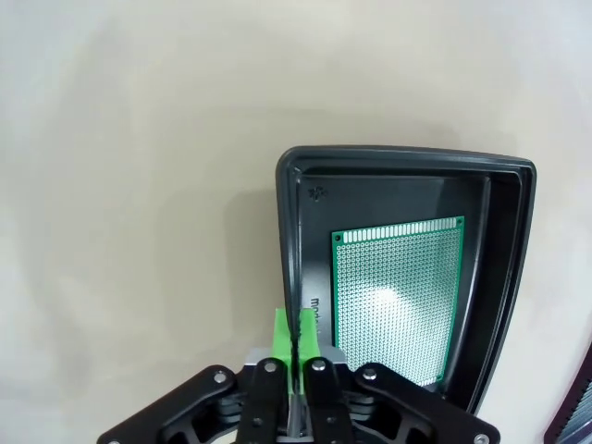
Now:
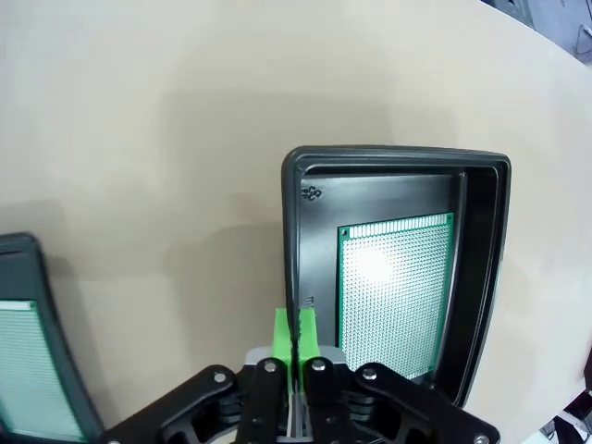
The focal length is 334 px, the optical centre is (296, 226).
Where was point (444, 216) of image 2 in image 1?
moved
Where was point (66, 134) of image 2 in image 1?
out of view
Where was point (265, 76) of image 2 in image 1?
out of view
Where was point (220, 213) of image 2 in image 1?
out of view
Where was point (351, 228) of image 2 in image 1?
moved
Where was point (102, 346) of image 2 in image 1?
out of view
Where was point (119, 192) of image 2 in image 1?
out of view
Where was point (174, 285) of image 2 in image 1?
out of view
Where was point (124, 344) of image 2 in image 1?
out of view
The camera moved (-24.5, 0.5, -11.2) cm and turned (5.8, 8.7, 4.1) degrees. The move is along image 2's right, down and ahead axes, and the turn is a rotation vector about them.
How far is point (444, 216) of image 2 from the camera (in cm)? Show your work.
In image 1: it moved, so can't triangulate
Depth by eye: about 17.1 cm
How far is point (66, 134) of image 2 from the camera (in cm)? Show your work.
In image 1: out of view, so can't triangulate
Depth by eye: about 15.5 cm
